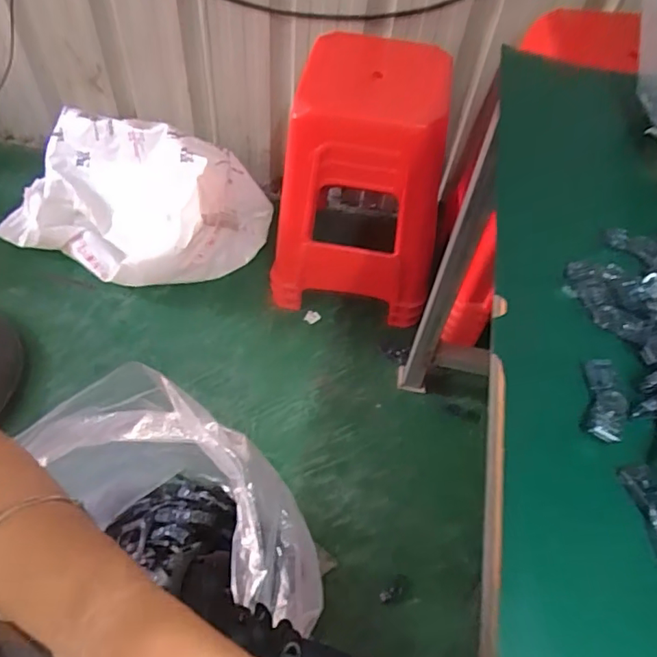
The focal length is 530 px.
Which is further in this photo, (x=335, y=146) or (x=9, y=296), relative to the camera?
(x=9, y=296)

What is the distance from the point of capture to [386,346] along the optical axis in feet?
4.16

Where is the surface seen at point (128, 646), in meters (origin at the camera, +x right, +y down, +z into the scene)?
(-0.077, 0.122, 0.200)

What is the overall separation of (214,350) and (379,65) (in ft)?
2.33

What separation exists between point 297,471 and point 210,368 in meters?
0.33

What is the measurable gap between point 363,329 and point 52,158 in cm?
103.7

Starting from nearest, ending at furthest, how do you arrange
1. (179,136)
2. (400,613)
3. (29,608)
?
1. (29,608)
2. (400,613)
3. (179,136)

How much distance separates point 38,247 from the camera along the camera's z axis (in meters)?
1.44

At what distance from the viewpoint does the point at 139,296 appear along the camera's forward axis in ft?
4.52

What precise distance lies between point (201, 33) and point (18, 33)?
0.56 m

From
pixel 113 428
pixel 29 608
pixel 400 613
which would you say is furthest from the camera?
pixel 400 613

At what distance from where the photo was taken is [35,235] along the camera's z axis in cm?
143.0

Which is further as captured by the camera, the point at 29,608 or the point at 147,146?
the point at 147,146

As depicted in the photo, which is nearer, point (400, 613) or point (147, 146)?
point (400, 613)

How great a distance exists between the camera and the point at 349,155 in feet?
3.31

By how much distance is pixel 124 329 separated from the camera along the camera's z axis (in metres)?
1.31

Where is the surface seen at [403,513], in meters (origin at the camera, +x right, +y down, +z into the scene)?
(0.154, 0.377, 1.062)

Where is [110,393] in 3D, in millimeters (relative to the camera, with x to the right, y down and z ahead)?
(-237, 71, 573)

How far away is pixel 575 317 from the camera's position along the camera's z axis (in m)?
0.39

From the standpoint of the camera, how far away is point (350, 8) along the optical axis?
113.5 cm

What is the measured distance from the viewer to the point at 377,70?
1.00 meters

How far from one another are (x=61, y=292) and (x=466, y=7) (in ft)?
3.77

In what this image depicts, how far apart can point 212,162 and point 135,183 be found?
0.28 metres
